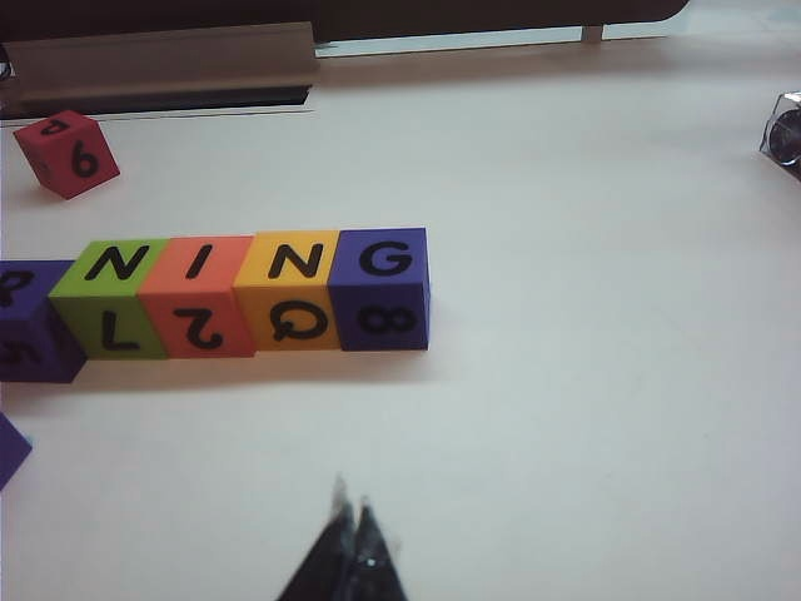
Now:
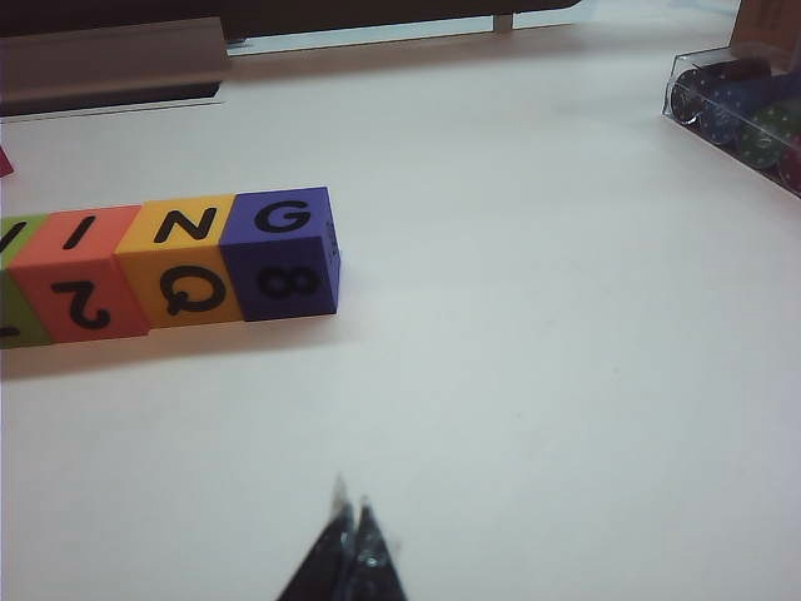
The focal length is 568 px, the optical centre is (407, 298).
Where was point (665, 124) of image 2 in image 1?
[762, 164]
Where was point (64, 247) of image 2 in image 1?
[186, 276]
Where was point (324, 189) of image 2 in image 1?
[423, 230]
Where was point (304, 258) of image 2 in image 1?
[404, 301]
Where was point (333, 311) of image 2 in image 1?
[424, 346]
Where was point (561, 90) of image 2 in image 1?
[652, 115]
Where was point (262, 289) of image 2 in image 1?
[361, 325]
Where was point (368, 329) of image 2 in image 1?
[459, 370]
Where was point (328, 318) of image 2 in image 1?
[420, 354]
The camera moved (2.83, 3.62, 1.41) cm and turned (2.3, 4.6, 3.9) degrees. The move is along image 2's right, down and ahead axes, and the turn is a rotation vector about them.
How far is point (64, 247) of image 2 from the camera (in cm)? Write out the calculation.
In image 1: (186, 276)
Lens distortion: small
Without the rotation = (186, 276) rotated by (-2.3, -4.6, -3.9) degrees = (132, 316)
Disparity in y = 316 - 247 = 69 px
Pixels from centre = 316 - 298 = 18 px
Depth = (focal length * move down - pixels from centre * move ahead) / disparity = (568 * 3.62 - 18 * 1.41) / 69 = (2056.16 - 25.38) / 69 = 2030.78 / 69 = 29.4 cm
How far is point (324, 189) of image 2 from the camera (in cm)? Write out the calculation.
In image 1: (423, 230)
Lens distortion: small
Without the rotation = (423, 230) rotated by (-2.3, -4.6, -3.9) degrees = (374, 254)
Disparity in y = 254 - 189 = 65 px
Pixels from centre = 254 - 298 = -44 px
Depth = (focal length * move down - pixels from centre * move ahead) / disparity = (568 * 3.62 - (-44) * 1.41) / 65 = (2056.16 - (-62.04)) / 65 = 2118.2 / 65 = 32.6 cm
